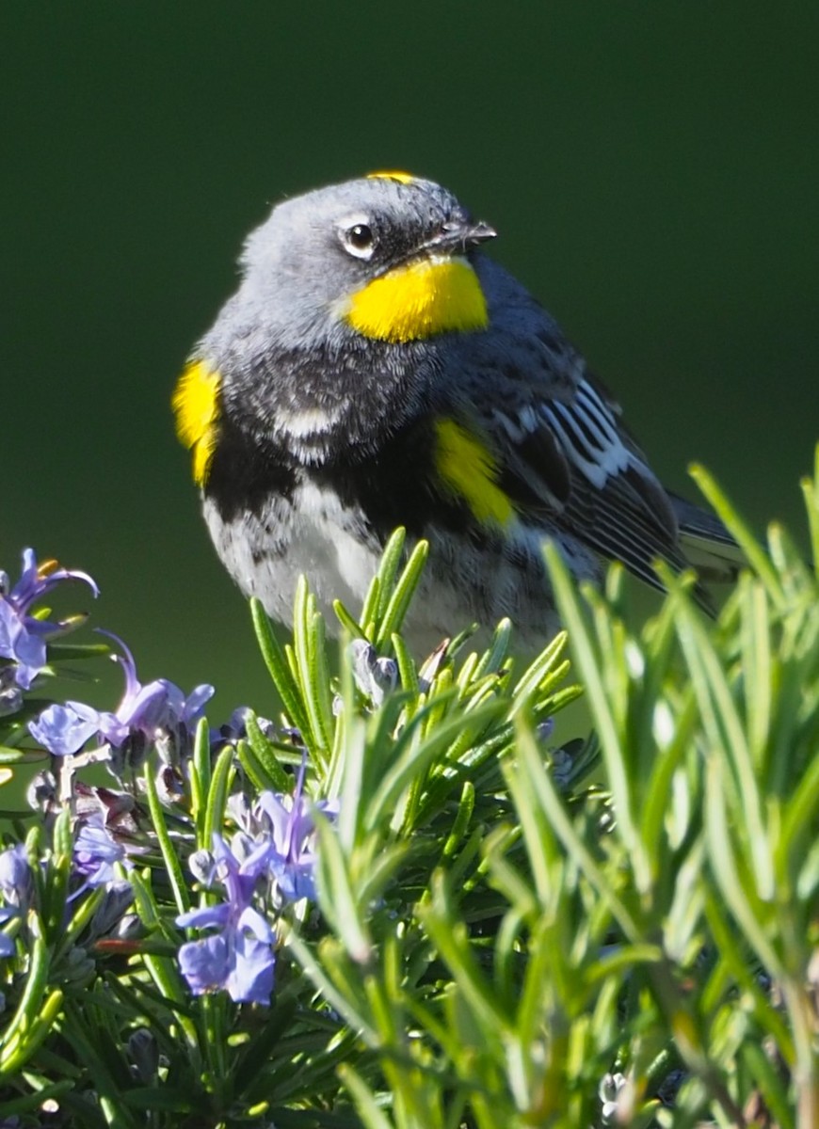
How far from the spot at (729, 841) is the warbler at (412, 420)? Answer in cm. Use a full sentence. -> The warbler at (412, 420) and the spot at (729, 841) are 19.8 centimeters apart.
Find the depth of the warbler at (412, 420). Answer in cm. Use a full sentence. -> In this image, the depth of the warbler at (412, 420) is roughly 37.1 centimeters.
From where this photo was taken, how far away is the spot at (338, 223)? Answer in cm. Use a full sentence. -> Seen from the camera, the spot at (338, 223) lies at a depth of 39.4 centimeters.
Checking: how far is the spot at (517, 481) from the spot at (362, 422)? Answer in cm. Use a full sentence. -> In the real scene, the spot at (517, 481) and the spot at (362, 422) are separated by 3.4 centimeters, point to point.
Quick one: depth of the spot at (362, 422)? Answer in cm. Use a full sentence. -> In camera coordinates, the spot at (362, 422) has a depth of 36.6 centimeters.
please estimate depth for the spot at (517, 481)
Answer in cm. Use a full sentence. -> Judging by eye, the spot at (517, 481) is 39.1 centimeters from the camera.
